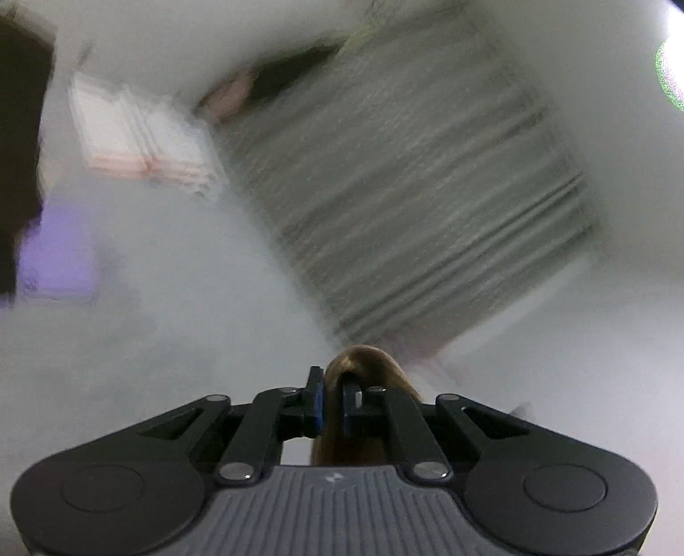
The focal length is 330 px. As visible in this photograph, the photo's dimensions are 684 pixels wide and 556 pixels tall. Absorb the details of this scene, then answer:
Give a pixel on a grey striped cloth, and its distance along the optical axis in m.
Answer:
(408, 189), 2.285 m

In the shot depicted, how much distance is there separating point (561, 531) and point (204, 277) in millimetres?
646

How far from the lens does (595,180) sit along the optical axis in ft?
6.841

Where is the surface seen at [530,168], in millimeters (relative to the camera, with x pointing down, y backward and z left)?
(-856, -2148, -1445)

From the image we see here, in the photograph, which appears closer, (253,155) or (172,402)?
(172,402)

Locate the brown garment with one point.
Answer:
(364, 367)

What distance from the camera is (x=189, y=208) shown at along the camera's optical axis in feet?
2.230

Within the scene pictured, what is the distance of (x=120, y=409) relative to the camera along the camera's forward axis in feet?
0.957

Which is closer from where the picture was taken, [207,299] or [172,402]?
[172,402]

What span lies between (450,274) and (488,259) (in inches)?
12.90

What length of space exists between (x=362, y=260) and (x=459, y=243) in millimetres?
740

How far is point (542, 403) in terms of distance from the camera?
5.134 ft

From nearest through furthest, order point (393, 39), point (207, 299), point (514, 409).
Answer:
point (207, 299)
point (514, 409)
point (393, 39)

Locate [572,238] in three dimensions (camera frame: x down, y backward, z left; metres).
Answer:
(-0.355, -2.251, -1.916)

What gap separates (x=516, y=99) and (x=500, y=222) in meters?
1.020

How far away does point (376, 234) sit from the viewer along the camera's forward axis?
2.380m

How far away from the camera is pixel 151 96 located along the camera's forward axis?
2.457 ft

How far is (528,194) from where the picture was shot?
2198 mm

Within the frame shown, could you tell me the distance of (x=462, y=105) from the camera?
210.1 centimetres
